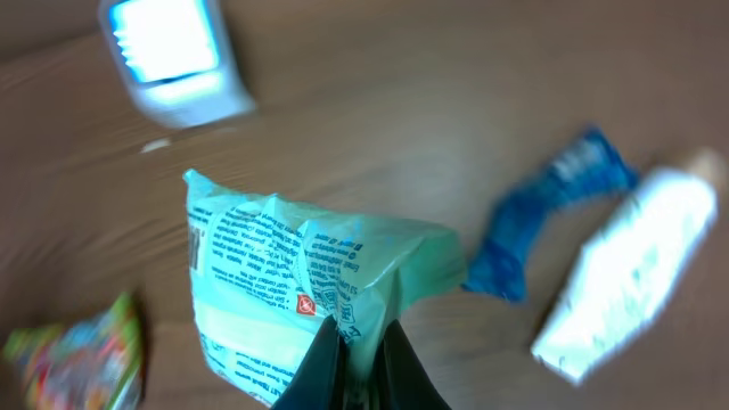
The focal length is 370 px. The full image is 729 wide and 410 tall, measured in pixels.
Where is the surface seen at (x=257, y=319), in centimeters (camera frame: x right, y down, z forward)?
(-3.0, 3.4, 10.8)

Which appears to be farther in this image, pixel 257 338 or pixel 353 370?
pixel 257 338

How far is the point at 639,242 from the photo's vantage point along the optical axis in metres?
0.29

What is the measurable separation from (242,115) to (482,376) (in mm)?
367

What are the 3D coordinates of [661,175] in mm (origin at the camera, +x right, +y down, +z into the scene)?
(249, -23, 304)

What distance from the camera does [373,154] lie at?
383 millimetres

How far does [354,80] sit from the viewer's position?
0.40m

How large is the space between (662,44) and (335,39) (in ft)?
1.04

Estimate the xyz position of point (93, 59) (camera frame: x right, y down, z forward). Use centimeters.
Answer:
(-33.8, -18.2, 46.3)

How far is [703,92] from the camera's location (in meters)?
0.33

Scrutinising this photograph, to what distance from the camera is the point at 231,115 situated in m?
0.41

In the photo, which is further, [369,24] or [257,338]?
[369,24]

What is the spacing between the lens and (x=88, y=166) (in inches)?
17.68

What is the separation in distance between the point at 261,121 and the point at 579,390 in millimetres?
409

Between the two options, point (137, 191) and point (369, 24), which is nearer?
point (369, 24)

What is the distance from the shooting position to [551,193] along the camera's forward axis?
0.30m

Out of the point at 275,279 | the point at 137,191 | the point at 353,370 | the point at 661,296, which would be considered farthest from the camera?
the point at 137,191

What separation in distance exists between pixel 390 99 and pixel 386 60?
0.04 m

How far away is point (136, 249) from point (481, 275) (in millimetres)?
381

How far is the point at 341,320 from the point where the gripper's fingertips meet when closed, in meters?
0.01

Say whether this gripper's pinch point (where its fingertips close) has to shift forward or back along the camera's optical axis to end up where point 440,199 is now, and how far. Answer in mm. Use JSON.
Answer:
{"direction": "forward", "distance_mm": 271}

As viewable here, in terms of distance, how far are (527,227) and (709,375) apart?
19.6 cm

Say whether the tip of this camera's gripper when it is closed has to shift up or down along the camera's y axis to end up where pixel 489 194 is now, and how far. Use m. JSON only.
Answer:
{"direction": "up", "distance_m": 0.044}

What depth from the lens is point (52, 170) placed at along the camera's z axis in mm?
458

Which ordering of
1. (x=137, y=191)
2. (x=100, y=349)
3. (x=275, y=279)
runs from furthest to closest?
(x=137, y=191) > (x=100, y=349) > (x=275, y=279)

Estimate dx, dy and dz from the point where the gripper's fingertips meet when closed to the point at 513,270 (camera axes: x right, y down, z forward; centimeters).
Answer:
(13.1, 2.3, 22.2)

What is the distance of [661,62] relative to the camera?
1.116 feet
